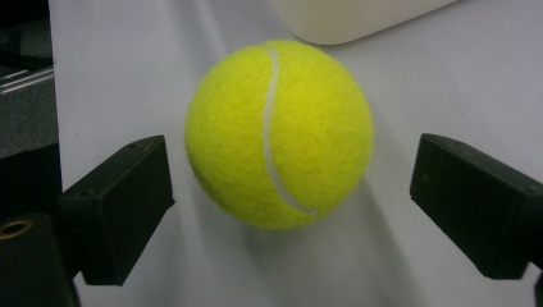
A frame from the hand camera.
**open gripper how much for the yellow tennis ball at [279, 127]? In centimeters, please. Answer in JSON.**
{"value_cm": 6.0}

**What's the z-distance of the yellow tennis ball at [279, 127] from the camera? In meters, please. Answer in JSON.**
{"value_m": 0.077}

